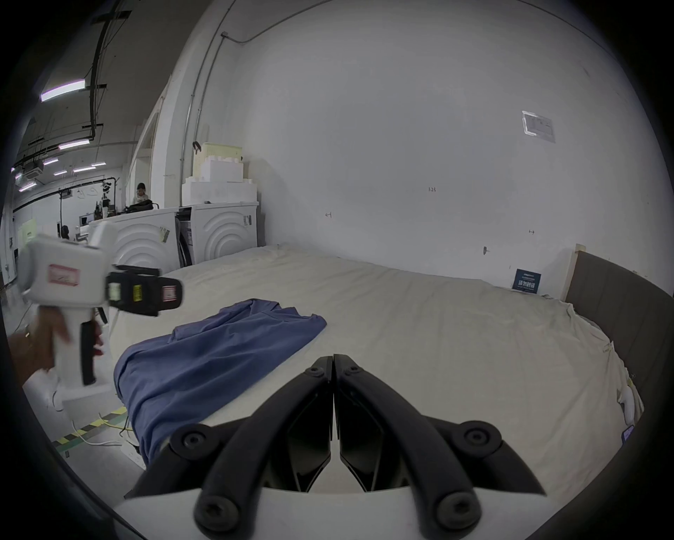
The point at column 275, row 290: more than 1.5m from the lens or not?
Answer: no
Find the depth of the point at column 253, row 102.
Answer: The camera is 1.37m from the point at column 253, row 102.
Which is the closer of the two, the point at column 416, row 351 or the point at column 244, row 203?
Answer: Closer: the point at column 416, row 351
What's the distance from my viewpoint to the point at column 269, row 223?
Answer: Somewhere near 1.58m.
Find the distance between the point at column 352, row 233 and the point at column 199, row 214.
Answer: That's roughly 0.98m.
